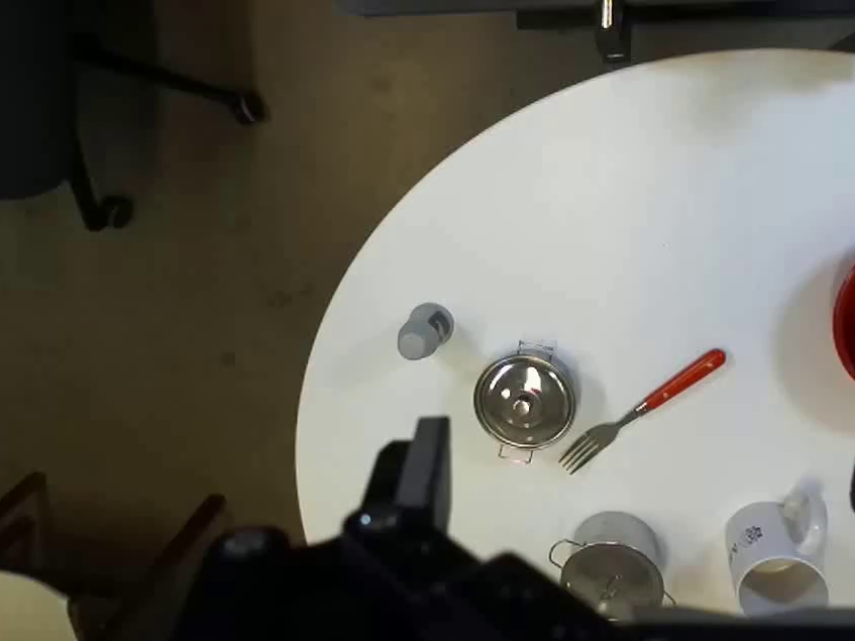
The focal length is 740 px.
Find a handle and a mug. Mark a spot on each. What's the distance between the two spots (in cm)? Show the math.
Handle: at (709, 361), depth ≈ 70.1 cm
Mug: at (776, 531), depth ≈ 70.2 cm
Difference in the image plane ≈ 17.3 cm
Depth difference = 70.2 - 70.1 = 0.1 cm
Distance = sqrt(difference in the image plane^2 + depth difference^2) = sqrt(17.3^2 + 0.1^2) = 17.3 cm
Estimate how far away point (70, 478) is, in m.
2.19
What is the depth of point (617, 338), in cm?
72.1
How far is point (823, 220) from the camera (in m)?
0.65
